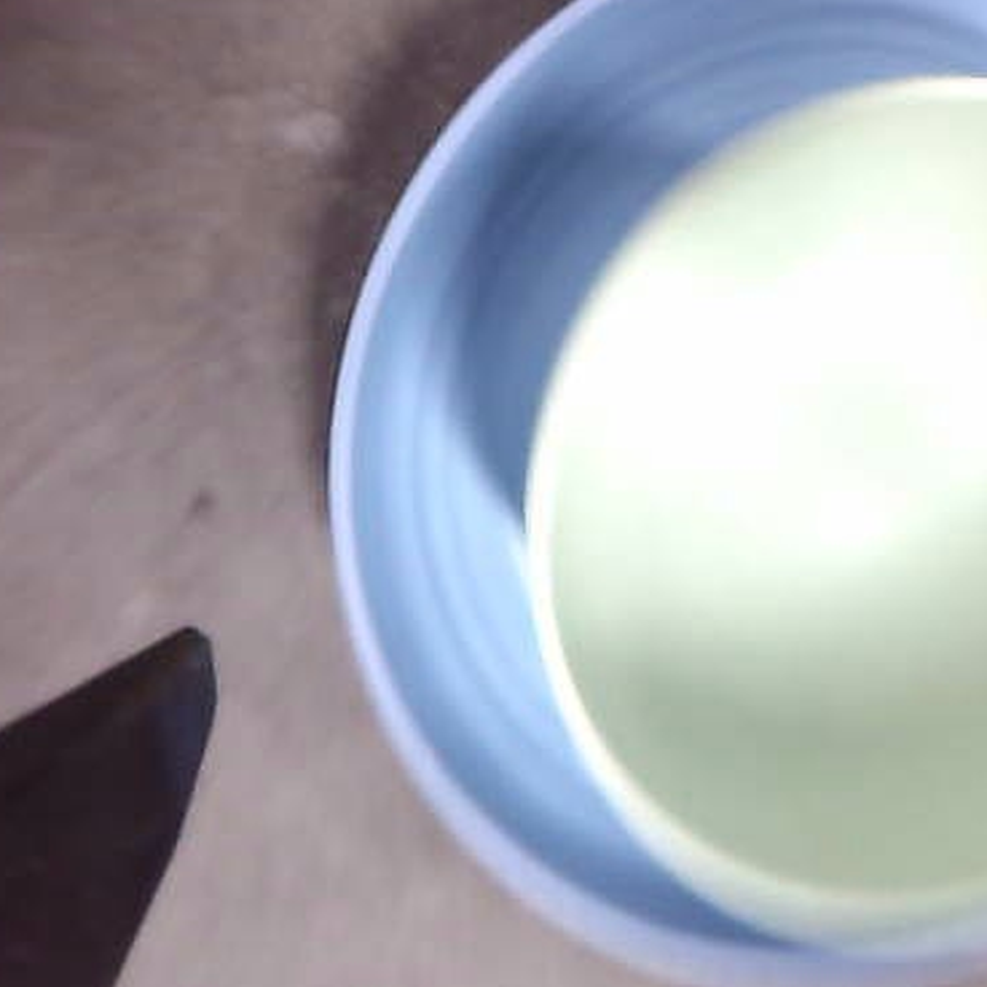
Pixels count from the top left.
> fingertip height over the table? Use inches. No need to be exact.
5 inches
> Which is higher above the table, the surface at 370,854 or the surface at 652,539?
the surface at 652,539
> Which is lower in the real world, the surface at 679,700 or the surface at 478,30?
the surface at 478,30
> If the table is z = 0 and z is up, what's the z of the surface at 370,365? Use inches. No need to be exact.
1 inch
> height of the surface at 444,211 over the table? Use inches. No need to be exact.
1 inch
